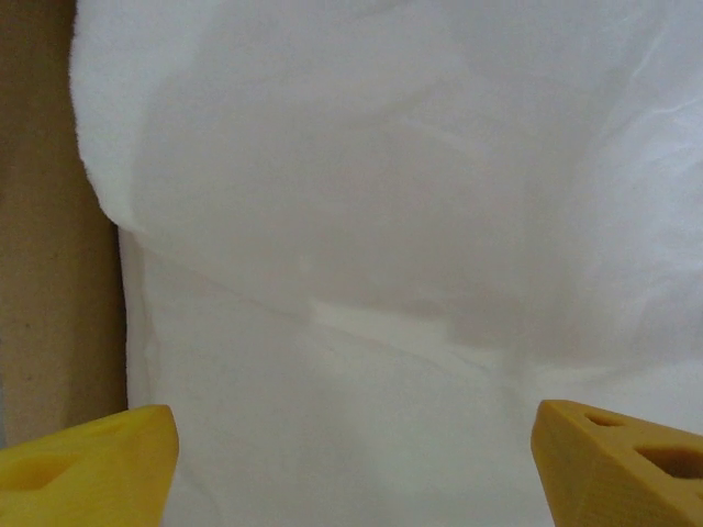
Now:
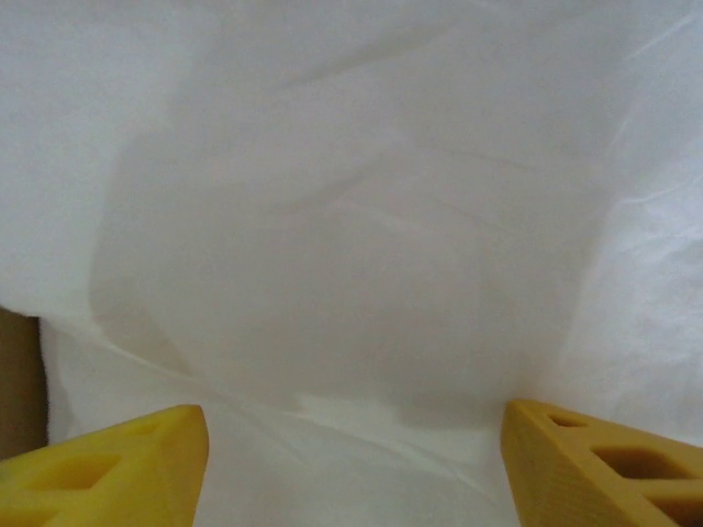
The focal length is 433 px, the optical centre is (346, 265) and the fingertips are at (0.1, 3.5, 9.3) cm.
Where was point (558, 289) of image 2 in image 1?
[594, 198]
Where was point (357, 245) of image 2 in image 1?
[416, 160]
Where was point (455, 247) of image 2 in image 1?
[503, 161]
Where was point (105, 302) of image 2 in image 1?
[189, 215]
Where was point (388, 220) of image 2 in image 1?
[444, 137]
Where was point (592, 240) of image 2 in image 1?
[625, 153]
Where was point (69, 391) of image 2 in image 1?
[152, 304]
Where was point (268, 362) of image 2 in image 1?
[332, 275]
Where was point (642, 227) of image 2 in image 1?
[670, 137]
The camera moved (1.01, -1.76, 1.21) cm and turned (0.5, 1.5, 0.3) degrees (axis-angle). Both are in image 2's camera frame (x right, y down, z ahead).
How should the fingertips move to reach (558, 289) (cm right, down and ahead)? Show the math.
Match in image 1: (594, 198)
Lens distortion: small
Without the rotation = (594, 198) rotated by (-0.5, -1.5, -0.3) degrees = (579, 202)
Parallax in y = 202 − 289 = -87 px
Pixels from centre = 202 − 265 = -63 px
Depth = (focal length × move down − pixels from centre × move ahead) / parallax = (433 × (-1.76) − (-63) × 1.21) / (-87) = (-762.08 − (-76.23)) / (-87) = -685.85 / (-87) = 7.9 cm
Right of the camera = (x − centre x) × depth / focal length = (558 − 346) × 7.9 / 433 = 3.9 cm
Down from the camera = (y − centre y) × depth / focal length = (289 − 265) × 7.9 / 433 = 0.4 cm
From the fingertips = (right, down, depth) − fingertips = (3.9, 0.4, 7.9) − (0.1, 3.5, 9.3) = (3.8, -3.1, -1.4) cm
Between the fingers? no
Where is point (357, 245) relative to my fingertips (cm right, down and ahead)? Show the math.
Match in image 1: (416, 160)
Lens distortion: small
Without the rotation = (416, 160) rotated by (-0.5, -1.5, -0.3) degrees = (404, 164)
Parallax in y = 164 − 245 = -81 px
Pixels from centre = 164 − 265 = -101 px
Depth = (focal length × move down − pixels from centre × move ahead) / parallax = (433 × (-1.76) − (-101) × 1.21) / (-81) = (-762.08 − (-122.21)) / (-81) = -639.87 / (-81) = 7.9 cm
Right of the camera = (x − centre x) × depth / focal length = (357 − 346) × 7.9 / 433 = 0.2 cm
Down from the camera = (y − centre y) × depth / focal length = (245 − 265) × 7.9 / 433 = -0.4 cm
From the fingertips = (right, down, depth) − fingertips = (0.2, -0.4, 7.9) − (0.1, 3.5, 9.3) = (0.1, -3.9, -1.4) cm
Between the fingers? no
